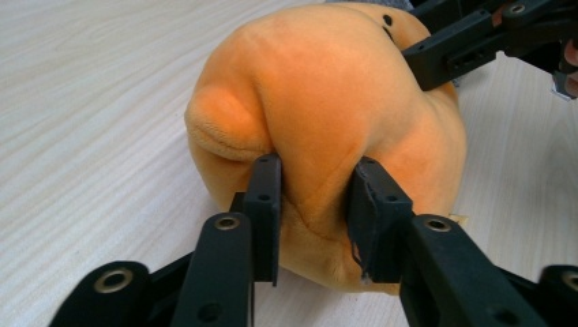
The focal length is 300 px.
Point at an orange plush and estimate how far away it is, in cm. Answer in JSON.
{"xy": [307, 94], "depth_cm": 8.6}
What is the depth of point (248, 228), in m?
0.07
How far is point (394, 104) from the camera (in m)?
0.09
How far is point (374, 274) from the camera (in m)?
0.08
